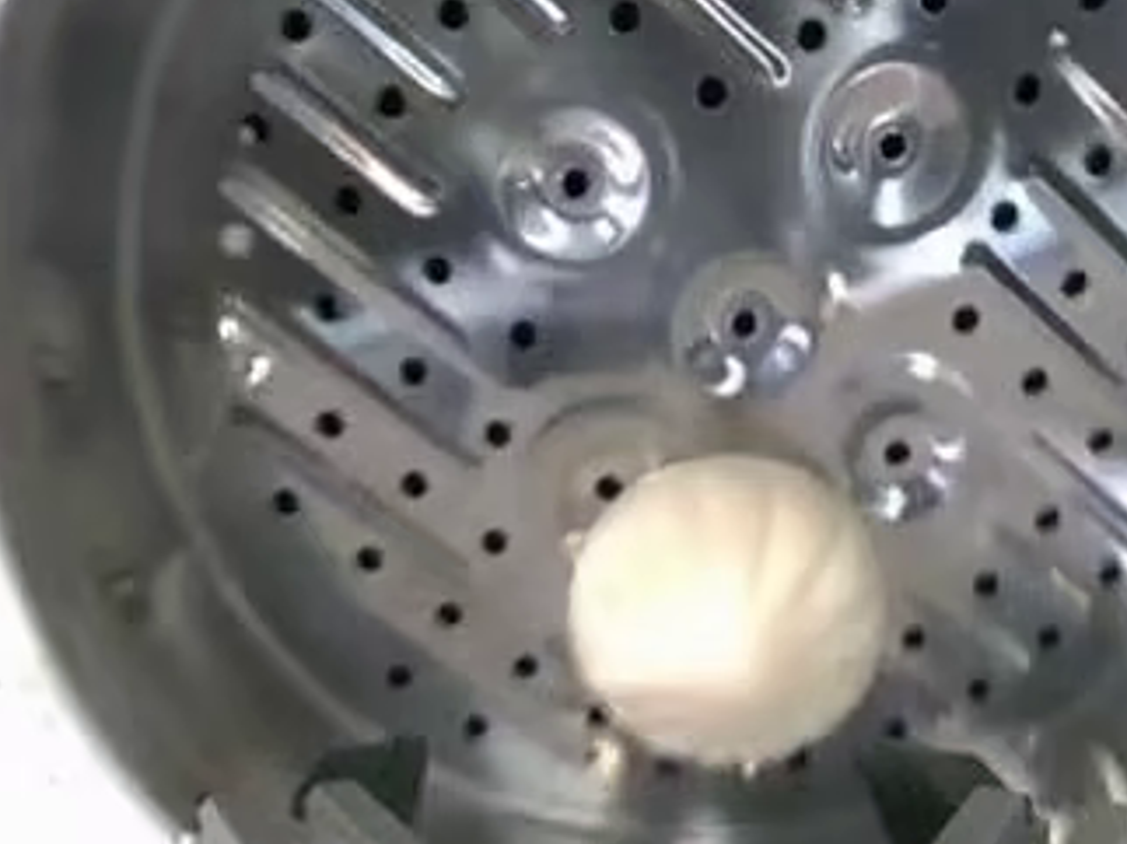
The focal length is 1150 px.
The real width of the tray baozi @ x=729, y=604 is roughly 7.4 centimeters.
